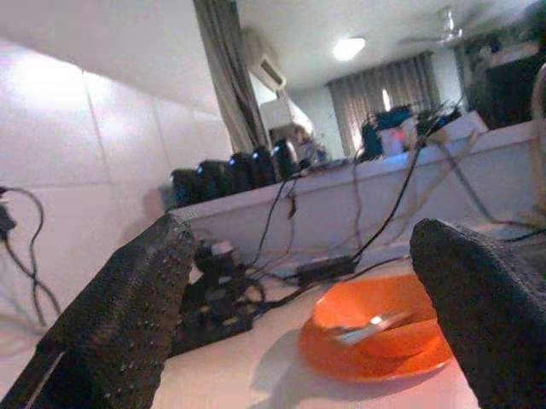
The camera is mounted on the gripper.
Work out how far the surface at 124,284 is from the camera's viewpoint. Use a full sentence.
Answer:
The surface at 124,284 appears at a camera distance of 0.067 m.
Could you estimate how far the utensil seen at 357,333 is from the camera? Use a full sentence.
Answer:
The utensil seen at 357,333 has a depth from the camera of 0.333 m.
Give the depth of the surface at 238,321 relative to the camera. Use a full sentence.
Answer:
Looking through the camera, the surface at 238,321 is about 0.613 m away.
Roughly how much farther back than the surface at 412,159 is the surface at 171,198? Use a full sentence.
Answer:
In this image, the surface at 171,198 is behind the surface at 412,159 by roughly 0.307 m.
Checking: how far is the surface at 412,159 from the utensil seen at 357,333? Use a full sentence.
Answer:
A string stretched from the surface at 412,159 to the utensil seen at 357,333 would measure 0.499 m.
